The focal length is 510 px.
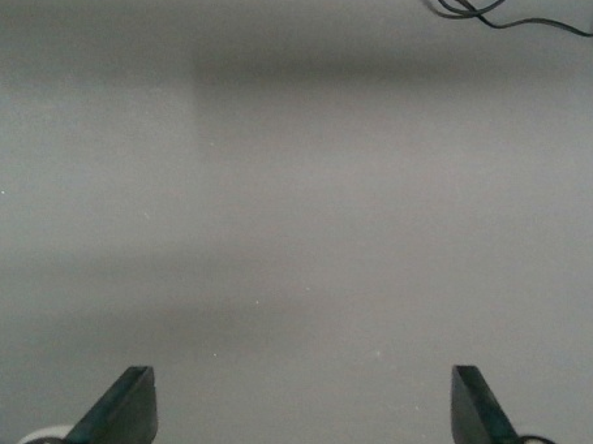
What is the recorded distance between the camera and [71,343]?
1.951ft

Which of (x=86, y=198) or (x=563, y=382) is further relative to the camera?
(x=563, y=382)

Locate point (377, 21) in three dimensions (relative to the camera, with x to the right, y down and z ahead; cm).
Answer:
(8.9, -22.1, 54.2)

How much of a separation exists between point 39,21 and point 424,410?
62.0 centimetres

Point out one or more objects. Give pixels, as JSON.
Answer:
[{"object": "cable", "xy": [476, 13]}]

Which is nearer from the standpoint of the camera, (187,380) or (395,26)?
(395,26)

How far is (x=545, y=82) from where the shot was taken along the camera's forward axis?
0.55 m

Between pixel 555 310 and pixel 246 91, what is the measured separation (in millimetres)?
447

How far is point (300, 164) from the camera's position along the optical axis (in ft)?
1.85

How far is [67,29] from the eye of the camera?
0.54 metres

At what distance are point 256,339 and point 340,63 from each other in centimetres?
32.9

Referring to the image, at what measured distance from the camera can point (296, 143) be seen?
0.56 meters

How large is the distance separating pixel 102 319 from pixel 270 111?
305 millimetres

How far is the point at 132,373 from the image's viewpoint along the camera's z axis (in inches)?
5.88

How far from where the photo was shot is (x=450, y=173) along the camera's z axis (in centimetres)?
56.7

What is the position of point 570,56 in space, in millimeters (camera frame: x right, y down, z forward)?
(312, -189, 548)

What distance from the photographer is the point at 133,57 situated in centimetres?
54.6

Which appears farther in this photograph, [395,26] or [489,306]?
[489,306]
